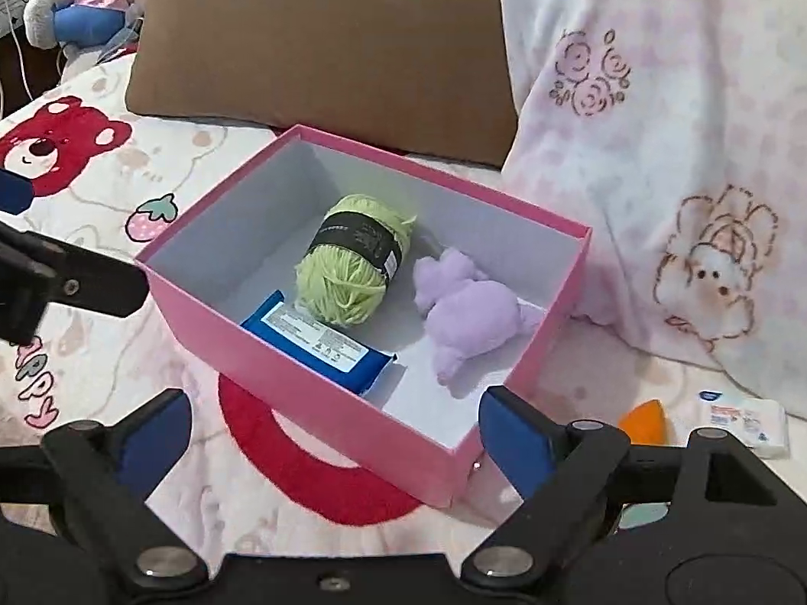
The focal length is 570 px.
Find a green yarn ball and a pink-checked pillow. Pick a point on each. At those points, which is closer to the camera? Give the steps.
Green yarn ball: at (354, 260), depth ≈ 43.4 cm
Pink-checked pillow: at (741, 166), depth ≈ 33.7 cm
Compare the depths: 33.7 < 43.4
Closer to the camera: pink-checked pillow
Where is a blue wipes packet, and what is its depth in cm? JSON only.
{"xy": [317, 342], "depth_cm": 44.4}
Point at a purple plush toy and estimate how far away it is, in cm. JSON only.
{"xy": [470, 309], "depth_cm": 42.5}
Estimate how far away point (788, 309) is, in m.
0.327
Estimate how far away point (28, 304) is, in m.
0.158
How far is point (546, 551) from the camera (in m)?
0.065
